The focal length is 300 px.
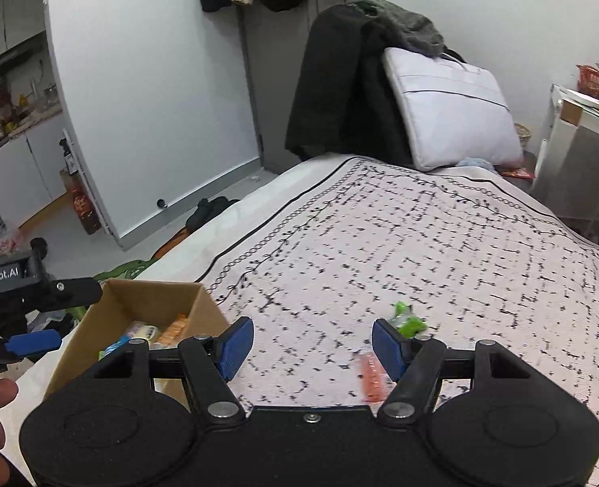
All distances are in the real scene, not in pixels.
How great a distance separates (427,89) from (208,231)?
0.508 m

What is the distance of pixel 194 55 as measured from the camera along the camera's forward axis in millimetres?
1134

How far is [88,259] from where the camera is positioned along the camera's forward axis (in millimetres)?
1250

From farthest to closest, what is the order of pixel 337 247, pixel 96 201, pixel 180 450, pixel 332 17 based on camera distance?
pixel 96 201, pixel 332 17, pixel 337 247, pixel 180 450

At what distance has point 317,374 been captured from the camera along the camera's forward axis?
0.286 m

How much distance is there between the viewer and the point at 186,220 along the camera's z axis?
1.371 meters

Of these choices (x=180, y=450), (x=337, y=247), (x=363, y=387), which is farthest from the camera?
(x=337, y=247)

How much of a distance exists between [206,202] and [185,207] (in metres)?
0.197

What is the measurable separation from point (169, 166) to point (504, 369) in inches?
57.60

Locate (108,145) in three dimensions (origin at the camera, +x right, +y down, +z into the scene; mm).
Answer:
(-813, -420, 1035)

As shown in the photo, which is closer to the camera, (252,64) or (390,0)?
(390,0)

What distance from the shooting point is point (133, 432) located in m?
0.043

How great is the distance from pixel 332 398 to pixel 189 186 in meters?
1.378

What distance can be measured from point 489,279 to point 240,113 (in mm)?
1470

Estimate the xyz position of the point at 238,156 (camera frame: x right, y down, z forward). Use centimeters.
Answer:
(-33.6, -47.9, 158.5)

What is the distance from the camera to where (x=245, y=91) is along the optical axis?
142.8 centimetres

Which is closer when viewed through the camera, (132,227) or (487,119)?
(487,119)

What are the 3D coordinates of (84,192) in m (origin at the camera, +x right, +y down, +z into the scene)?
(-1.167, -0.282, 1.300)

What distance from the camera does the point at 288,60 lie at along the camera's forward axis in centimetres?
117.1

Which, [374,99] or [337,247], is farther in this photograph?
[374,99]

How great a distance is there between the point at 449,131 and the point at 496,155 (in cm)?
15.5

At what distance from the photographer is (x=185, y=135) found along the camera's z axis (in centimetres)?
129.6

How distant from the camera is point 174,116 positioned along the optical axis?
1.212m
